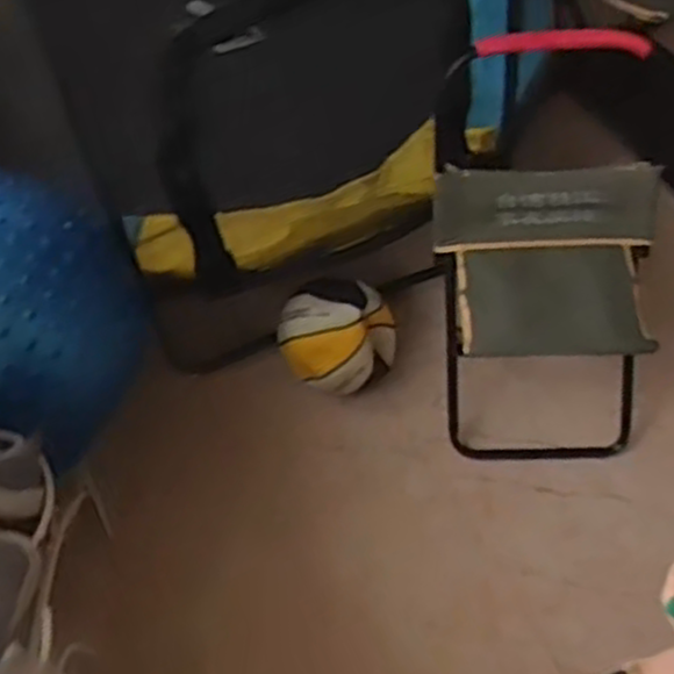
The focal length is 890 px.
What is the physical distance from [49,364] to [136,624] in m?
0.644

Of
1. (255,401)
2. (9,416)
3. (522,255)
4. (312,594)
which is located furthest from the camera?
(255,401)

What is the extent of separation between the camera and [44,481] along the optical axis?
3.690 ft

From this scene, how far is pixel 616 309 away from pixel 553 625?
1.682 ft

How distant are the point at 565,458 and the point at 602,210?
453 millimetres

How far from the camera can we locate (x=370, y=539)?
4.907ft

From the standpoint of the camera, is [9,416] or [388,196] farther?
[388,196]

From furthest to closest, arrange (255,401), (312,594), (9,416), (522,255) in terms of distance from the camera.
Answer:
(255,401) → (312,594) → (522,255) → (9,416)

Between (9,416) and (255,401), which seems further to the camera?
(255,401)

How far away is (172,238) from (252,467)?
46.5cm

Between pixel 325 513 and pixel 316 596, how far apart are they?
0.142 metres

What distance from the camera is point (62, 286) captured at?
1.206 metres

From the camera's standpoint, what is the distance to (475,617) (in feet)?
4.652

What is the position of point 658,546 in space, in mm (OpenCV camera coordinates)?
(544, 356, 1496)

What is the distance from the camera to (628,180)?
1.337 metres

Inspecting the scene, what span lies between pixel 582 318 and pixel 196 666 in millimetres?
909

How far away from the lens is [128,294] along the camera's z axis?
56.87 inches

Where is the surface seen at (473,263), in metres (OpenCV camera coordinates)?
(0.216, -0.115, 1.405)

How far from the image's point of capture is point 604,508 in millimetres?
1537

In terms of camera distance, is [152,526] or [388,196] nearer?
[388,196]

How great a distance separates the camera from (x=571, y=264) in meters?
1.360

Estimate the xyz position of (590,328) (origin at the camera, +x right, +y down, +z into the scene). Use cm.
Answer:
(39.3, -1.2, 137.2)

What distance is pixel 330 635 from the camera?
1.507 metres
